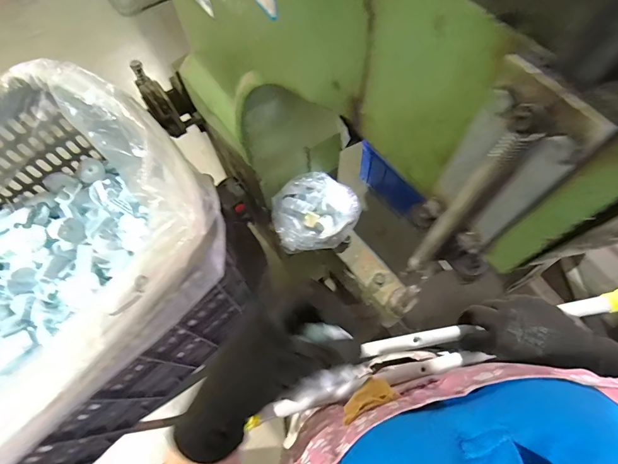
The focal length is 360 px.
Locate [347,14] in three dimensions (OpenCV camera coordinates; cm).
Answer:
(2.0, -11.3, 18.6)

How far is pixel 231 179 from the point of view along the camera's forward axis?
0.630 meters

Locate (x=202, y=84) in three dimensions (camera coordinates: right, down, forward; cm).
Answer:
(-15.0, -20.8, 50.4)

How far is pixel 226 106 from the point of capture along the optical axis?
0.470 meters

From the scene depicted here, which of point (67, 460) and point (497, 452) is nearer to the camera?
point (497, 452)

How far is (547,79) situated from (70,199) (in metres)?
0.706

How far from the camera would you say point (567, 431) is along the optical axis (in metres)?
0.196

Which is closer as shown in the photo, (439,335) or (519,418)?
(519,418)

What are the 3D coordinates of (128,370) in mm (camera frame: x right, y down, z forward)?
(-265, 203, 526)

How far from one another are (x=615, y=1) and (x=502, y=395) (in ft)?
0.685

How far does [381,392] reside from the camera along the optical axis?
0.284 meters

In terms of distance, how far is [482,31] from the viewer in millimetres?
133

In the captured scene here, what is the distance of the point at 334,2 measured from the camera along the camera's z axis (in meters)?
0.186

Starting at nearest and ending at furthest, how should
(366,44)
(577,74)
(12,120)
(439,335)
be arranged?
(577,74)
(366,44)
(439,335)
(12,120)

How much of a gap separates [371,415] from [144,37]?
2.702 metres

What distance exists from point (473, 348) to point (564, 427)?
0.199 meters

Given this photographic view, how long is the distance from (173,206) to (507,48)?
334 mm

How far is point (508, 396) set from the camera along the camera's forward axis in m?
0.220

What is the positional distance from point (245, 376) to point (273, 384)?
0.78 inches

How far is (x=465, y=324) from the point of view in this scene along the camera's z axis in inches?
16.51

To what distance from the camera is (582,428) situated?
0.196 metres

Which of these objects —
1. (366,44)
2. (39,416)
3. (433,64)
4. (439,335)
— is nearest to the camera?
(433,64)

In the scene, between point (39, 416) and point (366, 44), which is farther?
point (39, 416)
